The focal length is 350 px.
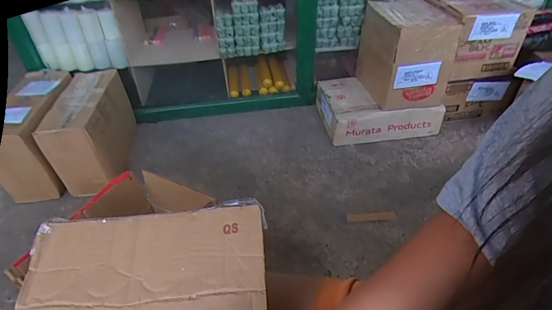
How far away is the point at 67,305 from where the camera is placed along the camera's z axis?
0.41 metres

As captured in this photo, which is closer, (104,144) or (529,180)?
(529,180)

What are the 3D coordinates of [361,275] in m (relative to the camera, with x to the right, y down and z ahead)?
(0.259, 0.367, 1.059)

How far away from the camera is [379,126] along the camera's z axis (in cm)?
152.7

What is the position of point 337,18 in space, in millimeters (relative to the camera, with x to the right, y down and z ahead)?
(303, -676, 1720)

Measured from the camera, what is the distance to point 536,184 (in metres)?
0.22

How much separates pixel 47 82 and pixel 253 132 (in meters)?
0.80

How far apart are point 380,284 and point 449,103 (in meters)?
1.53

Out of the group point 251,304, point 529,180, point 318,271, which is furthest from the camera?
point 318,271

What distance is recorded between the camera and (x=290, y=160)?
144.2cm

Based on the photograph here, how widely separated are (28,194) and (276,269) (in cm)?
93.2

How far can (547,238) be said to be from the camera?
19.2 centimetres

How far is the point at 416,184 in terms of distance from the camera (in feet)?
4.57

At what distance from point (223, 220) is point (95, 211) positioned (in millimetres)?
540

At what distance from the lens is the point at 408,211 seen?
125.4 centimetres

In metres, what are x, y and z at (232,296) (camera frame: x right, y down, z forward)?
(-0.051, 0.165, 0.407)

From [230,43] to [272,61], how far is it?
9.74 inches

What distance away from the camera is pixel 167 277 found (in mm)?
423

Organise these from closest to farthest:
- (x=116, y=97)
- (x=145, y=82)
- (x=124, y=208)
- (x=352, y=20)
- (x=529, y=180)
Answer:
(x=529, y=180)
(x=124, y=208)
(x=116, y=97)
(x=145, y=82)
(x=352, y=20)

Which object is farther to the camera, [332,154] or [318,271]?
[332,154]

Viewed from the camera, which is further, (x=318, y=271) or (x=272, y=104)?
(x=272, y=104)

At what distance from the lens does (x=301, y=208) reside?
1.26m

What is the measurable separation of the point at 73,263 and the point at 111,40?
117.5cm
